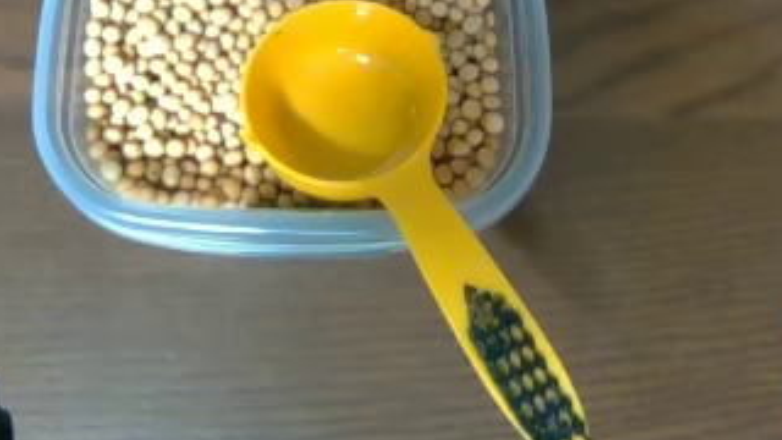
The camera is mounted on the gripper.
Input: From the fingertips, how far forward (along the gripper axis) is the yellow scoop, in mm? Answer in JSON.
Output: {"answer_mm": 179}
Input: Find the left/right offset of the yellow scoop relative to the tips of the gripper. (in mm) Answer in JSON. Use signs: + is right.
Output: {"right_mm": -9}
